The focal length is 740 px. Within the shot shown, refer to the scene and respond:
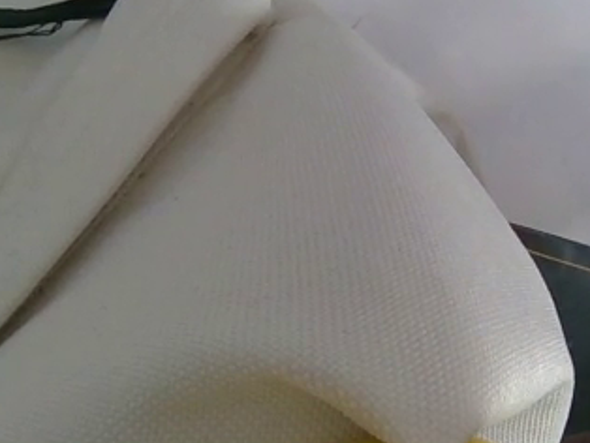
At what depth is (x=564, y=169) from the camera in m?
0.40

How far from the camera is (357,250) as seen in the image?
0.10 meters

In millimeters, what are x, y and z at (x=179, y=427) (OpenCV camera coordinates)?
(-15, 27, 101)

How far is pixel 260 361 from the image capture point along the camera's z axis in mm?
94

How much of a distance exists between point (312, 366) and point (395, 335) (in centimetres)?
1.1

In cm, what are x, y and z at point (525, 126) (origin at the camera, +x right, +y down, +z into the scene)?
(12.6, -5.2, 39.2)

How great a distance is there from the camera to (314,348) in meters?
0.09

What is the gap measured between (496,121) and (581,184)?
0.207 ft

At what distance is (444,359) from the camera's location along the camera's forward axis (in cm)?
8.5

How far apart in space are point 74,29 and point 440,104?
0.18 m

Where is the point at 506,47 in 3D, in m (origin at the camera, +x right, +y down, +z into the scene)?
(0.118, -0.097, 0.397)

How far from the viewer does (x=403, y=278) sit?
0.09m

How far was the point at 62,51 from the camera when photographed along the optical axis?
290 mm

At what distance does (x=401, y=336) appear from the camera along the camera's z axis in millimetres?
88

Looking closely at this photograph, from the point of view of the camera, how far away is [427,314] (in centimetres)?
8.9
